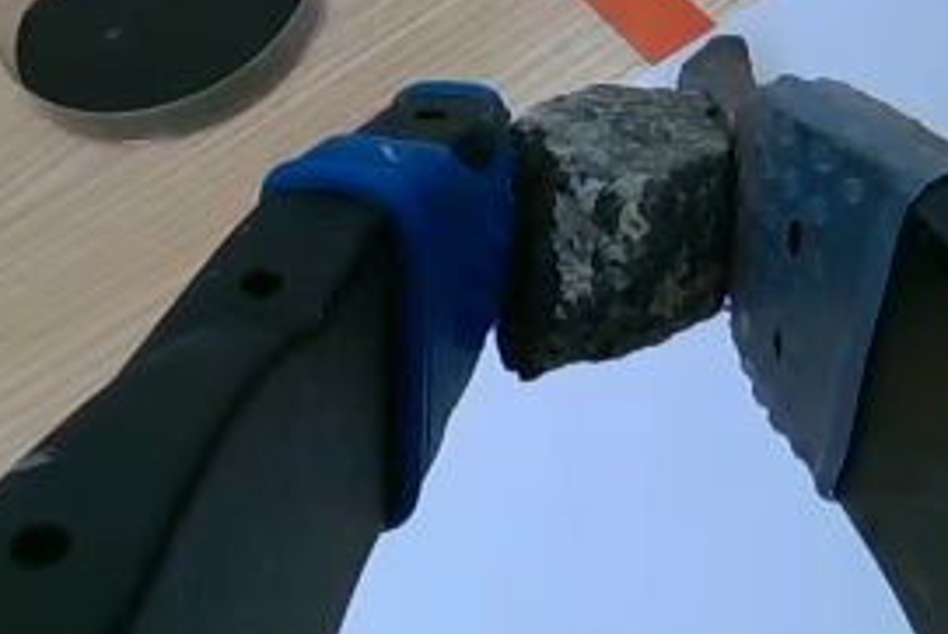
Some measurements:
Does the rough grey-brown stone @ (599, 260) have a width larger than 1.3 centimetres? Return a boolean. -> True
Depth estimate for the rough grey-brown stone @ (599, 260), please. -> About 138 millimetres
